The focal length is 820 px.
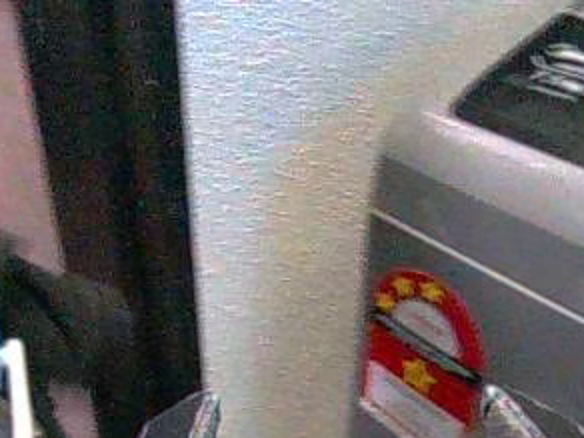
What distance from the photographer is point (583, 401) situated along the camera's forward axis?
1.200 ft

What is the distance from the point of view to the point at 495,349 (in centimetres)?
39.3

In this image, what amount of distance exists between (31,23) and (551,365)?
1.228ft

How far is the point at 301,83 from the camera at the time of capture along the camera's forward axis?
1.883 ft

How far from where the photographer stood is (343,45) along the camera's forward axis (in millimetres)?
592

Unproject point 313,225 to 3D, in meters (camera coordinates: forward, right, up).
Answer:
(0.632, 0.016, -0.005)

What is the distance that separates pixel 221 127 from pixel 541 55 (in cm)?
20.5

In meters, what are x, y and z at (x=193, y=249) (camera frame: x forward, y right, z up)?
(0.550, -0.067, -0.020)

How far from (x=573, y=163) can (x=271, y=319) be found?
32.4cm

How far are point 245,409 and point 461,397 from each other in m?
0.270

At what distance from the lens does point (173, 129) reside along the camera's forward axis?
0.506 meters

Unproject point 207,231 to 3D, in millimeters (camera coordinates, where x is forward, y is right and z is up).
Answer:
(553, -58, -8)

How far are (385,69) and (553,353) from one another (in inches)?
12.67

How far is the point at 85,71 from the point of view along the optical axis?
0.497m

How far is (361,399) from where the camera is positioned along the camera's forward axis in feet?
1.584

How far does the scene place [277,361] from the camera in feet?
2.153

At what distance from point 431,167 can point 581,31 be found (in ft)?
0.372

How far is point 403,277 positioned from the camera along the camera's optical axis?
0.423 metres
